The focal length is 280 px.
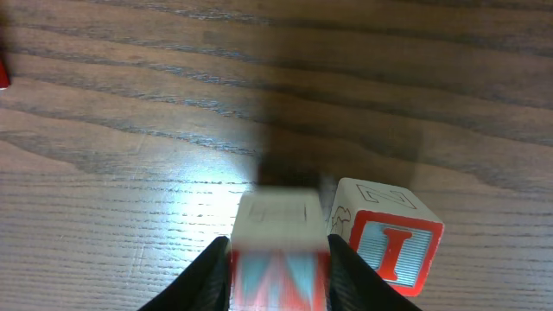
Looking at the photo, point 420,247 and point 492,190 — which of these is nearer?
point 420,247

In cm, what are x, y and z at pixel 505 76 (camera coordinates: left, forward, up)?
(-8.9, 10.7, 3.0)

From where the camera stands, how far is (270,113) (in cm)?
11.5

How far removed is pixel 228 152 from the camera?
120 mm

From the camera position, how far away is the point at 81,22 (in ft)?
0.358

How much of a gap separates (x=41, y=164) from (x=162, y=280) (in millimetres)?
77

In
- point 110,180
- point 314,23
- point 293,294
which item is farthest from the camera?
point 110,180

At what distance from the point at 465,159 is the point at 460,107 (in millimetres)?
22

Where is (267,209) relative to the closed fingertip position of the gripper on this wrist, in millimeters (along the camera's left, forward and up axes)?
(2, 4, 15)

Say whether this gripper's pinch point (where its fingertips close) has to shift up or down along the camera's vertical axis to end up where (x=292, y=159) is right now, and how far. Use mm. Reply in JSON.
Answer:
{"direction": "up", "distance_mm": 33}

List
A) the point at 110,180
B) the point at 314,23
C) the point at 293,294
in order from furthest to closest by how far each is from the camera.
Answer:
the point at 110,180 > the point at 314,23 > the point at 293,294

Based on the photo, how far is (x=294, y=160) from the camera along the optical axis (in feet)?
0.391

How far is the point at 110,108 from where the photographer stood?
0.385 ft

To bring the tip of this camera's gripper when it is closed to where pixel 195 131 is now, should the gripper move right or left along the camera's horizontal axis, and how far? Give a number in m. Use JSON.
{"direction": "left", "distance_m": 0.033}

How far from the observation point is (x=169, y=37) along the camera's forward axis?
0.358 feet

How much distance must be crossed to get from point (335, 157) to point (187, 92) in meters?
0.067

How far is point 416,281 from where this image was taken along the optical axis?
0.096 meters

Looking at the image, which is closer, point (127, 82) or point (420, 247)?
point (420, 247)

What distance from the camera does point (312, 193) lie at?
122 millimetres

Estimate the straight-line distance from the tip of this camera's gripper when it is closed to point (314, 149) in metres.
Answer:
0.047

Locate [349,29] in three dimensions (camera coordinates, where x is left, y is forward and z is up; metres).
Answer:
(-0.028, 0.105, 0.047)

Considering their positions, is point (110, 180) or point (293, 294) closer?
point (293, 294)

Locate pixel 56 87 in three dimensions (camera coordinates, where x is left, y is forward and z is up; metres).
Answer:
(0.091, 0.116, 0.028)

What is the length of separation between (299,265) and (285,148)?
5.2 cm

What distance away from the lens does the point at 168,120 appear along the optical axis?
11.7 centimetres

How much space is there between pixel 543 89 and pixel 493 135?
0.92 inches
